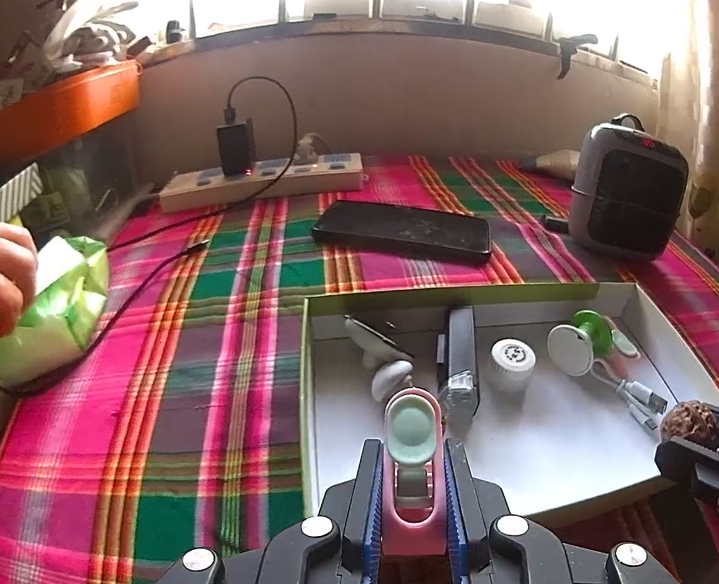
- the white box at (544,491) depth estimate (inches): 6
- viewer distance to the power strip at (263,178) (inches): 17
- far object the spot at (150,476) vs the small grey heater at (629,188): small grey heater at (629,188)
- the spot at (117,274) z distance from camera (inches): 13
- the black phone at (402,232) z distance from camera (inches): 13
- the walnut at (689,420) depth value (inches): 4
